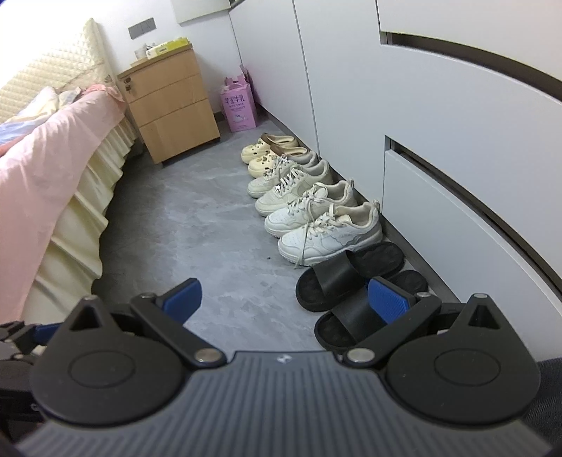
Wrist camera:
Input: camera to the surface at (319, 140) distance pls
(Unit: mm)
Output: 845
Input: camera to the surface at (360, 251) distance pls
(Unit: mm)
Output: 606
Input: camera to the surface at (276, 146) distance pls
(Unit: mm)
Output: 987
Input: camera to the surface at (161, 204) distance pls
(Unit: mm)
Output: 1040
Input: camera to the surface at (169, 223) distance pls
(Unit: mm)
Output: 933
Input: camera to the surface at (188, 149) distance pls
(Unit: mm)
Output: 1302
